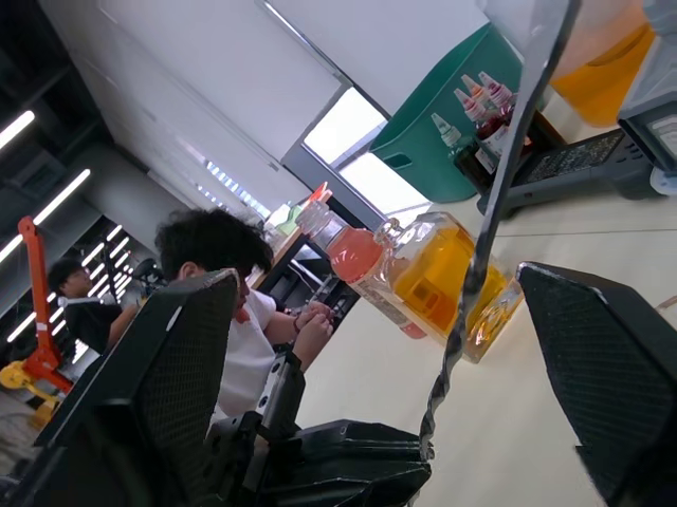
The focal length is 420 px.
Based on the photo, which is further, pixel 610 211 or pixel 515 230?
pixel 515 230

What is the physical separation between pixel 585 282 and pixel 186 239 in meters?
0.924

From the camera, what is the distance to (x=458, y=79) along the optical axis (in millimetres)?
576

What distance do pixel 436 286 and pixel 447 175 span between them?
29.1 cm

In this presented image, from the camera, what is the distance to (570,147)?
0.444 m

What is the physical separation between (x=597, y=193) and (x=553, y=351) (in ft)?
1.251

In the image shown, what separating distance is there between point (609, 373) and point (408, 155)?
1.824 ft

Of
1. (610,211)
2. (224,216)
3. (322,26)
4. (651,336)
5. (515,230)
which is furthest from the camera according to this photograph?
(322,26)

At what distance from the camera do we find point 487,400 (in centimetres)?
33.1

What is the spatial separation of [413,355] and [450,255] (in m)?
0.147

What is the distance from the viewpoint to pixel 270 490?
0.157m

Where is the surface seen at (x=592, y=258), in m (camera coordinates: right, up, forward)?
(0.216, -0.006, 0.350)

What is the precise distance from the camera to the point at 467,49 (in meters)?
0.690

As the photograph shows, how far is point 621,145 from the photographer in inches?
14.18

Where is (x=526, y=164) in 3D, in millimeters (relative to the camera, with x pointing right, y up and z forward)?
(221, 103, 487)

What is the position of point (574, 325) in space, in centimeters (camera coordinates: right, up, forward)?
(4.5, -1.4, 7.9)

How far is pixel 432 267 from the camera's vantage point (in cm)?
35.7

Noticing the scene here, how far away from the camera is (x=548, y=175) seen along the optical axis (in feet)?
1.422

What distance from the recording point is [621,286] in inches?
2.94

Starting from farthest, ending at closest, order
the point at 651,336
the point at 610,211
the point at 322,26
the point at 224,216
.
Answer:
the point at 322,26
the point at 224,216
the point at 610,211
the point at 651,336

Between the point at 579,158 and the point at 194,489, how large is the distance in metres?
0.452

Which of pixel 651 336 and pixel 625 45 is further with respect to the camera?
pixel 625 45

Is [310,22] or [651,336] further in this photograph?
[310,22]
